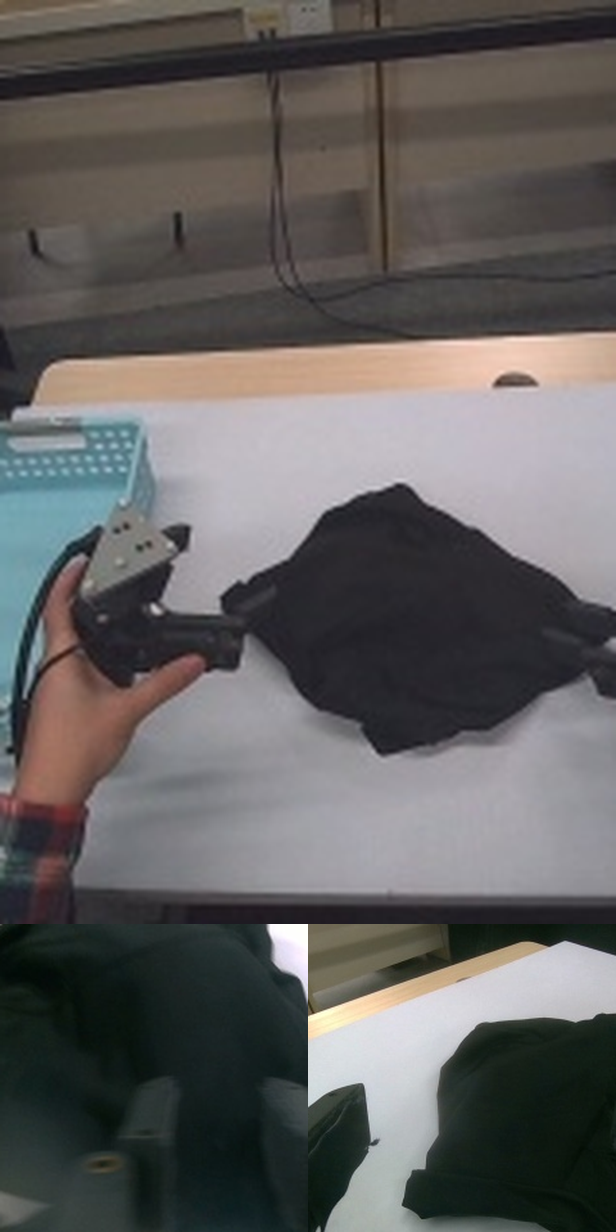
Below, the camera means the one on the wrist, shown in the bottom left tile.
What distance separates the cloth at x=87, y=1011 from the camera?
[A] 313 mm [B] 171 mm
B
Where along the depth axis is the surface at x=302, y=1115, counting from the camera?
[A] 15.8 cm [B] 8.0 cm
B
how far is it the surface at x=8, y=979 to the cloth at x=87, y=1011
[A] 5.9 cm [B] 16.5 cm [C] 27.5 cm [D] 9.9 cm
A
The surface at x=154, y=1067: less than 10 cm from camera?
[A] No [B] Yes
A
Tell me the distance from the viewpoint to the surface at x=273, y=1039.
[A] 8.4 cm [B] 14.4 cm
B
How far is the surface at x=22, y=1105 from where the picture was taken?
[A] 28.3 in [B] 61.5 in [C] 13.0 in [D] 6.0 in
D
